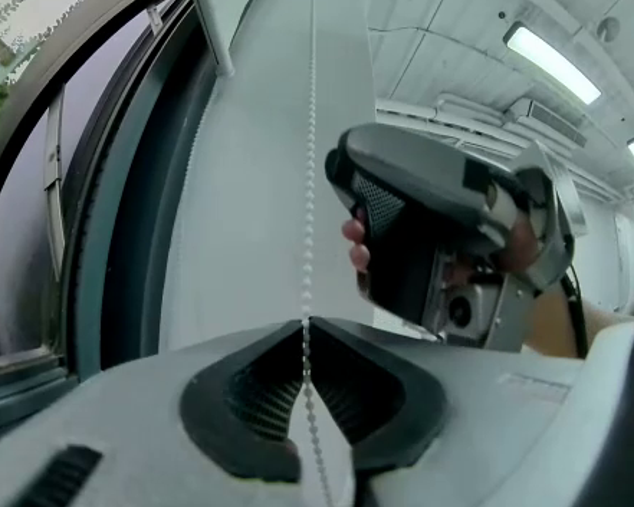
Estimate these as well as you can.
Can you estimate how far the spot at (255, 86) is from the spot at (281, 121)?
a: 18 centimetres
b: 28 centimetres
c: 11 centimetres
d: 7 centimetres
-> d
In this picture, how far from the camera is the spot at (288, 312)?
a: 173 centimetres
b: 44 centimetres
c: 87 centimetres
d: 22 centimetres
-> d
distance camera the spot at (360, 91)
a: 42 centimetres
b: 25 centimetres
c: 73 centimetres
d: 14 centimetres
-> b
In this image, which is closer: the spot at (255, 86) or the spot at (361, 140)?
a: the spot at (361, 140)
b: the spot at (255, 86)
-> a
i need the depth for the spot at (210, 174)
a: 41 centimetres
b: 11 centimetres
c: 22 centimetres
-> c
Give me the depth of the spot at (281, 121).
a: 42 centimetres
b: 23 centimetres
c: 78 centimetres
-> b
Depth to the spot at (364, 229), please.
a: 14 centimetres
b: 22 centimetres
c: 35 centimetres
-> a
